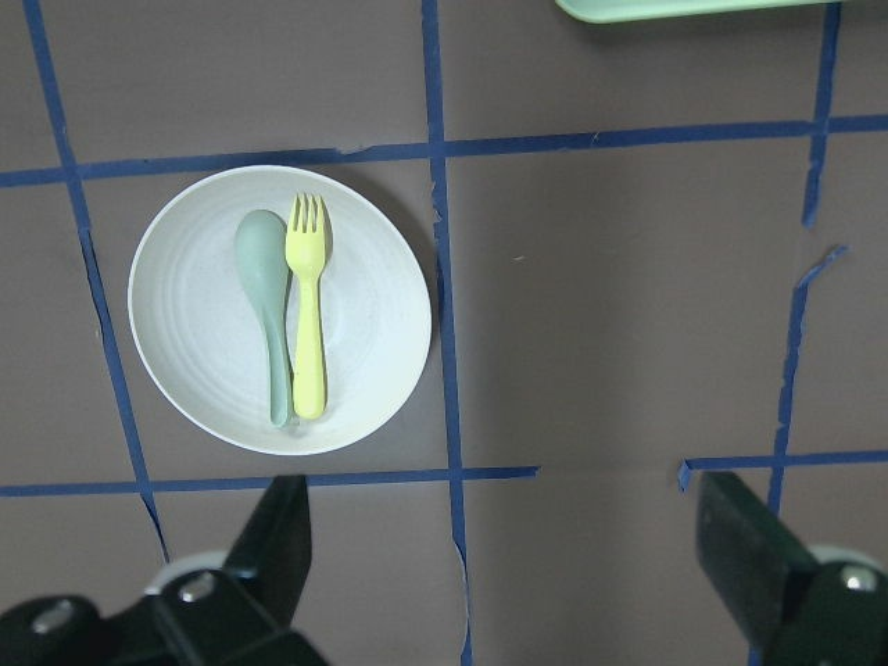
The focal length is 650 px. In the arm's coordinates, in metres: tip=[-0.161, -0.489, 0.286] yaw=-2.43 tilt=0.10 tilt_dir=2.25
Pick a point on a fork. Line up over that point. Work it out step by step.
Fork: pixel (307, 228)
Spot straight below the gripper: (482, 257)
Offset right in the picture ≈ -0.113 m
Offset up in the picture ≈ 0.024 m
Picture right, in the arm's axes = (cos(yaw), sin(yaw)) = (cos(-2.43), sin(-2.43)) = (-0.757, -0.653)
Picture up, in the arm's axes = (-sin(yaw), cos(yaw)) = (0.653, -0.757)
Move = offset right · picture right + offset up · picture up = -0.113 · (-0.757, -0.653) + 0.024 · (0.653, -0.757) = (0.101, 0.056) m
Goal = tip + move = (-0.161, -0.489) + (0.101, 0.056) = (-0.060, -0.433) m
Distance to move = √(0.101² + 0.056²) = 0.115 m
Lined up before the move (within 0.02 m)? 0.115 ≥ 0.02, so no
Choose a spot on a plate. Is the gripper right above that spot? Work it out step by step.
Plate: pixel (192, 319)
Spot straight below the gripper: (482, 257)
Offset right in the picture ≈ -0.201 m
Offset up in the picture ≈ -0.040 m
Picture right, in the arm's axes = (cos(yaw), sin(yaw)) = (cos(-2.43), sin(-2.43)) = (-0.757, -0.653)
Picture up, in the arm's axes = (-sin(yaw), cos(yaw)) = (0.653, -0.757)
Move = offset right · picture right + offset up · picture up = -0.201 · (-0.757, -0.653) + (-0.040) · (0.653, -0.757) = (0.126, 0.162) m
Goal = tip + move = (-0.161, -0.489) + (0.126, 0.162) = (-0.035, -0.327) m
Distance to move = √(0.126² + 0.162²) = 0.205 m
Lined up (within 0.02 m)? 0.205 ≥ 0.02, so no
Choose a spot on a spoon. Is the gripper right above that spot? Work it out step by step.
Spoon: pixel (264, 271)
Spot straight below the gripper: (482, 257)
Offset right in the picture ≈ -0.142 m
Offset up in the picture ≈ -0.003 m
Picture right, in the arm's axes = (cos(yaw), sin(yaw)) = (cos(-2.43), sin(-2.43)) = (-0.757, -0.653)
Picture up, in the arm's axes = (-sin(yaw), cos(yaw)) = (0.653, -0.757)
Move = offset right · picture right + offset up · picture up = -0.142 · (-0.757, -0.653) + (-0.003) · (0.653, -0.757) = (0.106, 0.095) m
Goal = tip + move = (-0.161, -0.489) + (0.106, 0.095) = (-0.055, -0.394) m
Distance to move = √(0.106² + 0.095²) = 0.142 m
Lined up (within 0.02 m)? 0.142 ≥ 0.02, so no
